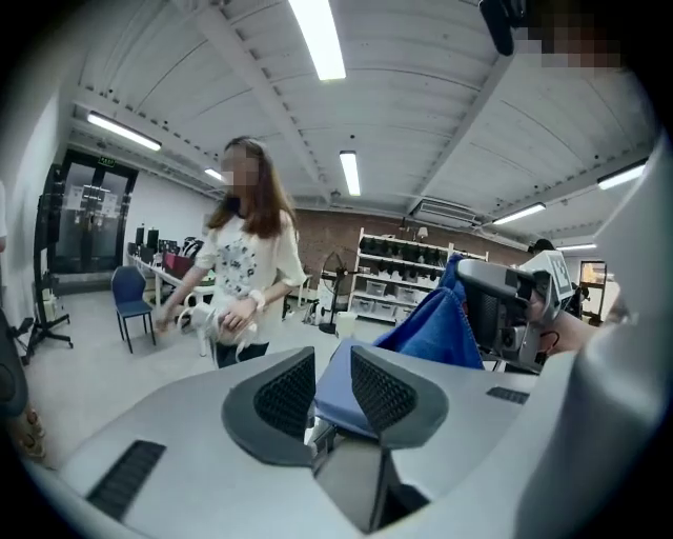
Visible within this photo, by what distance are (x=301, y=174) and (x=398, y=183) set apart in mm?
1940

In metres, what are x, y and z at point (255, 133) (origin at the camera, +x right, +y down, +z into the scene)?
(-1.111, -1.993, 1.754)

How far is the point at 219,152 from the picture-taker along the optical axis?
214.5cm

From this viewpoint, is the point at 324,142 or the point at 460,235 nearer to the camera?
the point at 324,142

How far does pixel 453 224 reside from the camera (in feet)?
10.788

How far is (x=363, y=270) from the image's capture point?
3490 mm

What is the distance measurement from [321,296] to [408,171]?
3.038m

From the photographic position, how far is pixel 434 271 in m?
3.020

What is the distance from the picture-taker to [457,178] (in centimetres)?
196.3

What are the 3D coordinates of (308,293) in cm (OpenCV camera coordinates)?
(-59.4, 60.3, 406.9)

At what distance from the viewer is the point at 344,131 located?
5.419 ft

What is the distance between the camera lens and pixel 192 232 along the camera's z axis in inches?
142.72

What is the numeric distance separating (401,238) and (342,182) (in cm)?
177.7

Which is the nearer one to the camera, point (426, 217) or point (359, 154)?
point (359, 154)

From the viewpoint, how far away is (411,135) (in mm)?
1470

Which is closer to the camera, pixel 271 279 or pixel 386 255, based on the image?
pixel 271 279

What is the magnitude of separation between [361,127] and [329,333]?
302.6 cm
